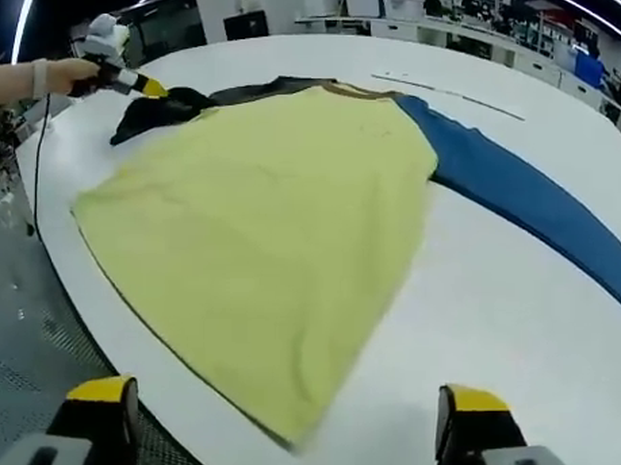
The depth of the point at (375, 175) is 9.3 inches.
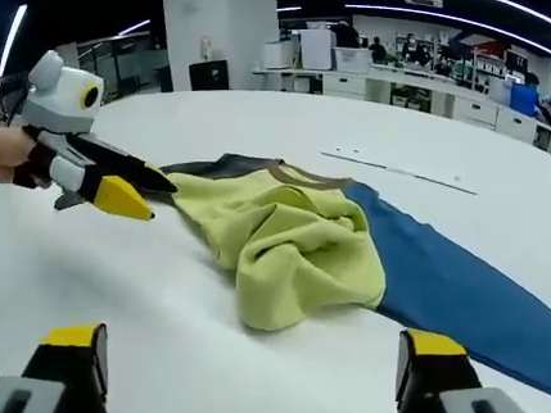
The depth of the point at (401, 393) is 2.8 inches.
